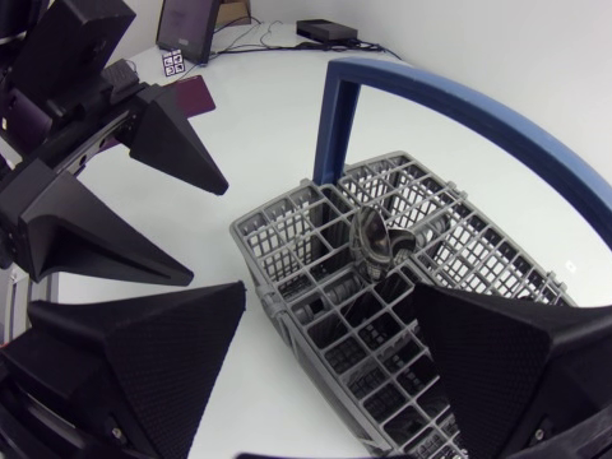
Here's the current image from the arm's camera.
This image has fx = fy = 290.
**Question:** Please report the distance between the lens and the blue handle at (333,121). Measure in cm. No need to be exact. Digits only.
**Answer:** 15

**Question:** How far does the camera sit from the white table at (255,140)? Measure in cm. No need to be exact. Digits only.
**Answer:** 44

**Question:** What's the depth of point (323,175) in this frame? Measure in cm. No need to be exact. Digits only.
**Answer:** 18

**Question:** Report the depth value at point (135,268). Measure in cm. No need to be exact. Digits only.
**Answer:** 11

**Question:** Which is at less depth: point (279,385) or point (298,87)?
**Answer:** point (279,385)

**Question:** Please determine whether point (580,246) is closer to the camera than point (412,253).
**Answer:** no

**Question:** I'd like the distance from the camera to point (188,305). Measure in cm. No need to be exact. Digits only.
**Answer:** 7

